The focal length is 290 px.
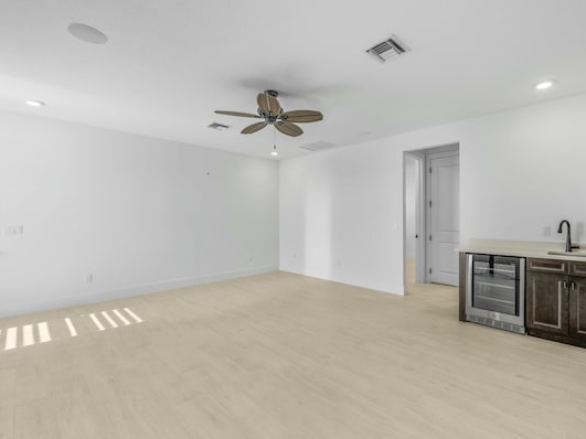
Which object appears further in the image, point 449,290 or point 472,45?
point 449,290

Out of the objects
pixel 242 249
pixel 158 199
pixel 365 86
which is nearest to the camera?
pixel 365 86

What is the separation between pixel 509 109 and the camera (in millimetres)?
3725

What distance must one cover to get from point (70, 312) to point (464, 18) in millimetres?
5850

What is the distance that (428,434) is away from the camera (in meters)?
1.78

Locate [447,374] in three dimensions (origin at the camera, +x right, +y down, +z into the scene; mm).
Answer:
(1336, 1334, 2427)

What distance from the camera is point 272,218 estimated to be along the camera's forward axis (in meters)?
7.41

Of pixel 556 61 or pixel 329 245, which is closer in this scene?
pixel 556 61

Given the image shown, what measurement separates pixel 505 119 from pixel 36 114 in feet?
21.6

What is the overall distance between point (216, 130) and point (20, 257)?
10.9ft

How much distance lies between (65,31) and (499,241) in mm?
5109

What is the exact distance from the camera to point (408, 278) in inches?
251

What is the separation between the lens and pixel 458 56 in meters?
2.54

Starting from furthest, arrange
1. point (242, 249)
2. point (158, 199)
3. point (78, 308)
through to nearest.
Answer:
1. point (242, 249)
2. point (158, 199)
3. point (78, 308)

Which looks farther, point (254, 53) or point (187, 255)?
point (187, 255)

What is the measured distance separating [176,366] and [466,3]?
3721mm

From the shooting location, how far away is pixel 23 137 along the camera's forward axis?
4.51 m

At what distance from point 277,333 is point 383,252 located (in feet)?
8.83

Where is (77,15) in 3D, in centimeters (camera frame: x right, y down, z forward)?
(-152, -145, 223)

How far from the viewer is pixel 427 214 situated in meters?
5.90

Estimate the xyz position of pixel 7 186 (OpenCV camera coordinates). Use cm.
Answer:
(-391, -45, 440)

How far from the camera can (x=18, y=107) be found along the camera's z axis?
426 cm

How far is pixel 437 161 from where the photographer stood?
5.76 meters
